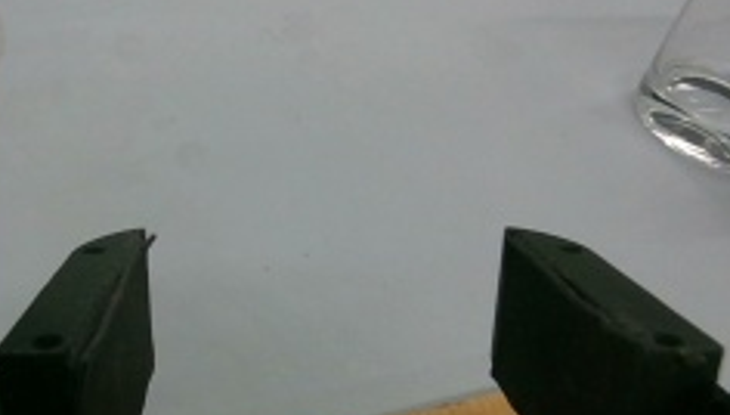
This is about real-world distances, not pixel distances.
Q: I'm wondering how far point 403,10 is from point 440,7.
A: 0.021 m.
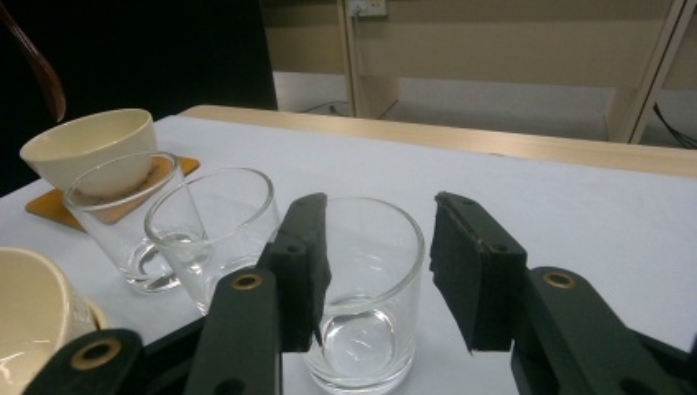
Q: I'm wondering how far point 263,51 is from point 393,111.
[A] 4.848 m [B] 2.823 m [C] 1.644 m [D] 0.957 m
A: [D] 0.957 m
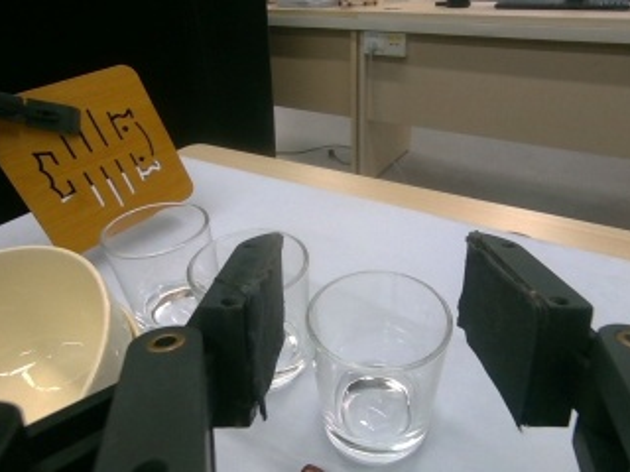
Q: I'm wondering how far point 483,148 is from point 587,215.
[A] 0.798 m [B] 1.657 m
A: [A] 0.798 m
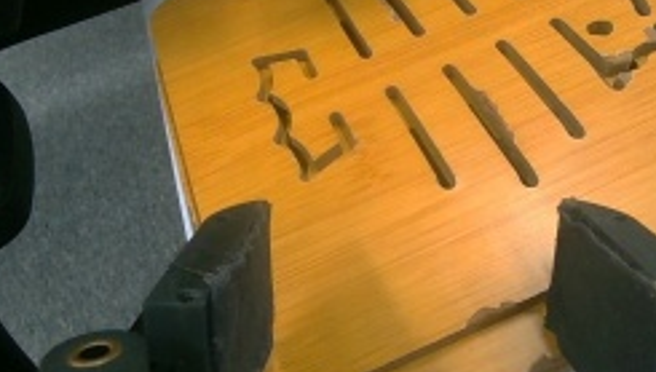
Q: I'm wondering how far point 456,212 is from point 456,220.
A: 0.002 m.
